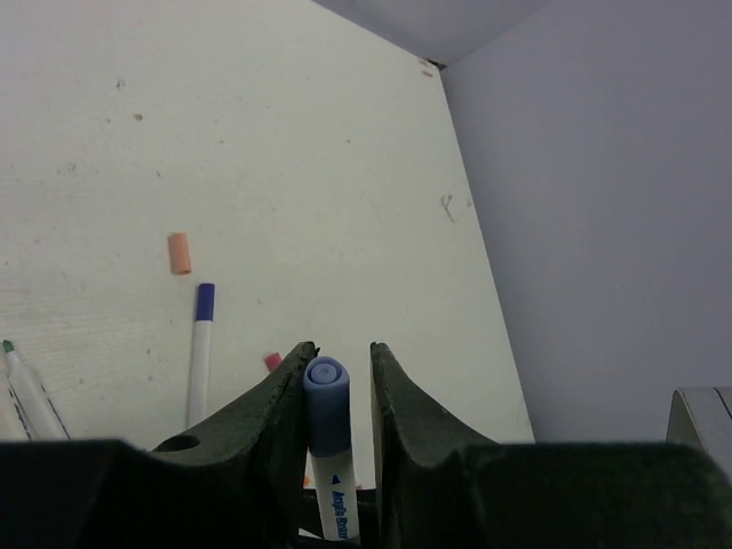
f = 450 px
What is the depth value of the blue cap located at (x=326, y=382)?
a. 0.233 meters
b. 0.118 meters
b. 0.118 meters
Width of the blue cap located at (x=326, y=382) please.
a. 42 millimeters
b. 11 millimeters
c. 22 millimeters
b. 11 millimeters
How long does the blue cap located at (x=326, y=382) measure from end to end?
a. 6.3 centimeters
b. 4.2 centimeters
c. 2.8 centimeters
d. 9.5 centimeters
c. 2.8 centimeters
